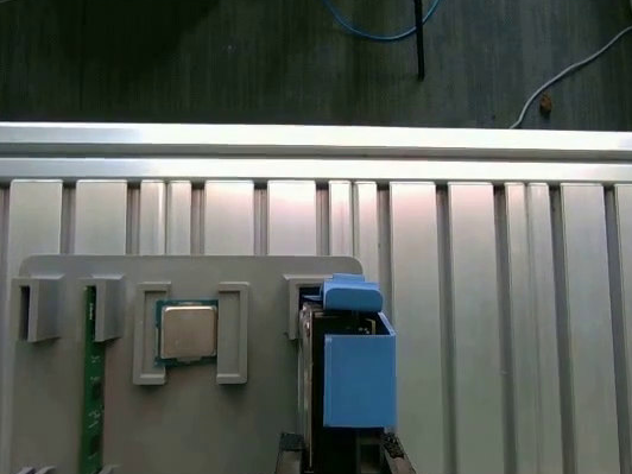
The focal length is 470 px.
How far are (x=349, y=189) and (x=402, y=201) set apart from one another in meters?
0.035

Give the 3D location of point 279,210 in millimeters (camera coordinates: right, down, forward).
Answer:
(-23, -16, 298)

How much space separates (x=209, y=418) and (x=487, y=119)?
3.698ft

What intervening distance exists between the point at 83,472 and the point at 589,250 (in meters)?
0.338

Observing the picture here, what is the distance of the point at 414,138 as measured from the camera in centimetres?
31.1

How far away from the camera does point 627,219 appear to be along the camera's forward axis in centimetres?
32.0

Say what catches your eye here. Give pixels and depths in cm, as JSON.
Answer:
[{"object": "green memory stick", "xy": [89, 398], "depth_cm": 25.3}, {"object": "holder", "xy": [253, 434], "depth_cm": 27.6}, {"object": "chip", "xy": [187, 334], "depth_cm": 26.9}]

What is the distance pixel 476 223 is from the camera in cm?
31.1

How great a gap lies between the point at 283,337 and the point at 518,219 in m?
0.174

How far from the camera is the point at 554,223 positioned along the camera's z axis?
0.319 meters

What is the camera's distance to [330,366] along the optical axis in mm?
125

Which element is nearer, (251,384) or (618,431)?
(251,384)

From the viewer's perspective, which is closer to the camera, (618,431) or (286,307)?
(286,307)

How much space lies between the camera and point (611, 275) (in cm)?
31.7

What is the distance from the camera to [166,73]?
3.760 ft

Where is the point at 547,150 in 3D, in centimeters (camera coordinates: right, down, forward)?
(15.7, -5.9, 31.8)

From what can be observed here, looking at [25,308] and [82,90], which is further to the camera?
[82,90]

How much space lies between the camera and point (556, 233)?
0.318m
